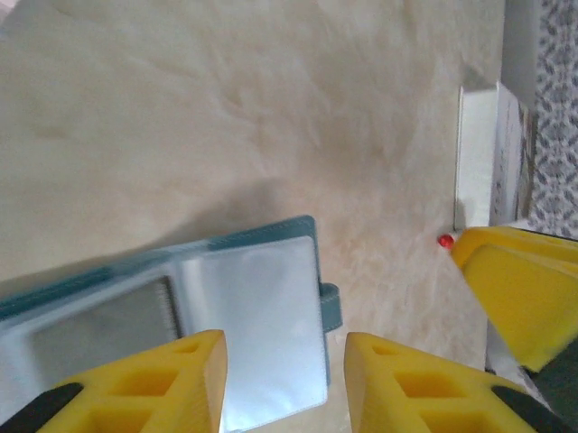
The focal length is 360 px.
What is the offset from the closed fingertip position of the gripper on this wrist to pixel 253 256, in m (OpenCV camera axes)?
(-0.014, -0.017, 0.068)

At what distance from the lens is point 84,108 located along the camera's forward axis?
0.434 ft

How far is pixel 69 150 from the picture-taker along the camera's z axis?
130 millimetres

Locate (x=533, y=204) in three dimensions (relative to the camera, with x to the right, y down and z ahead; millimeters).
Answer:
(430, -26, 604)

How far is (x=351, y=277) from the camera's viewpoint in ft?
0.90

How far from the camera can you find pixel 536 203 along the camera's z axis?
0.60 metres

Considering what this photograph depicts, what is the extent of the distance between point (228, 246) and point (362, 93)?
17.4cm

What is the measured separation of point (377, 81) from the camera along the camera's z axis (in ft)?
0.94

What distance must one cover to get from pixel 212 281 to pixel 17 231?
0.07 meters

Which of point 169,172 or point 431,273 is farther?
point 431,273

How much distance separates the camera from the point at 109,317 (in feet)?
0.44

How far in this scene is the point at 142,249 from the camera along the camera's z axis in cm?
15.2

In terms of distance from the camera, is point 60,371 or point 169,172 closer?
point 60,371

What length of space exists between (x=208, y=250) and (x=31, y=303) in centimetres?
6.8

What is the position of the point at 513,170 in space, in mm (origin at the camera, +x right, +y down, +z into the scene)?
(315, -68, 482)

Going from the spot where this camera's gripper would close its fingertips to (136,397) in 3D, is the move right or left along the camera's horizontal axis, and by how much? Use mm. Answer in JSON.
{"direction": "left", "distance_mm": 26}

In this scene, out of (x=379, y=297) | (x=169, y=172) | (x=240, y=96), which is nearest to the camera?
(x=169, y=172)

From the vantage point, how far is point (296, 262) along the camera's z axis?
0.548 ft

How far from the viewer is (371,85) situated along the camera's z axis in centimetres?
27.8

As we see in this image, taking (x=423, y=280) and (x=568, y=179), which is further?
(x=568, y=179)

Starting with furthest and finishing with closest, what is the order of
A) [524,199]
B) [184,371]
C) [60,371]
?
1. [524,199]
2. [60,371]
3. [184,371]

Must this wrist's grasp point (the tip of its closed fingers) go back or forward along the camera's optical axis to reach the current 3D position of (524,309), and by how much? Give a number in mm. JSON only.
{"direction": "forward", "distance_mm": 18}

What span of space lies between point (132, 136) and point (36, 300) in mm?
71

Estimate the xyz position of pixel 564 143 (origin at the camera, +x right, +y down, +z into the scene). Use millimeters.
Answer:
(457, -123, 571)

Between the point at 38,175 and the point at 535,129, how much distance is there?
0.69 m

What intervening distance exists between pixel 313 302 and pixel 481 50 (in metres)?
0.48

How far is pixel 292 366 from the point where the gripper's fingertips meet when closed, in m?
0.09
